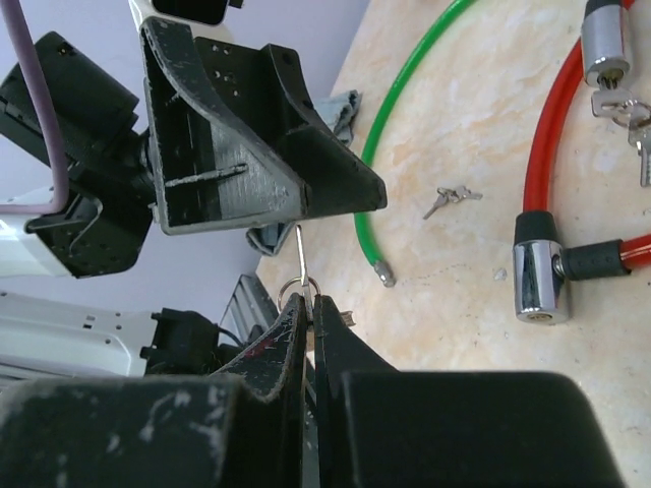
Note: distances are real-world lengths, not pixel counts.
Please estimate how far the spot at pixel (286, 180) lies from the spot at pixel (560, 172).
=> roughly 7.2 inches
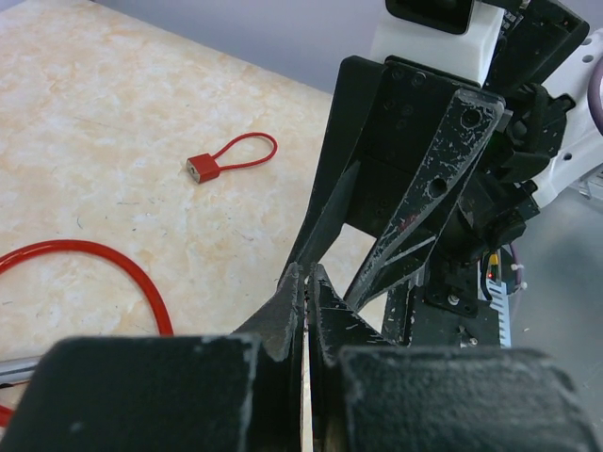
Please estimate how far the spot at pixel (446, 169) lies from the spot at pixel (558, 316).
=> roughly 18.1 inches
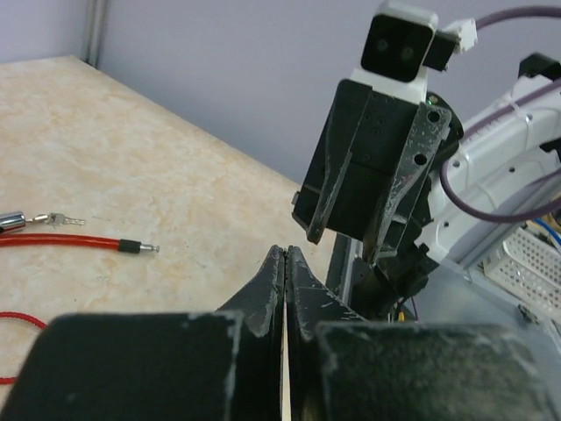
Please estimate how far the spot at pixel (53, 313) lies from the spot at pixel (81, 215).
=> roughly 5.8 inches
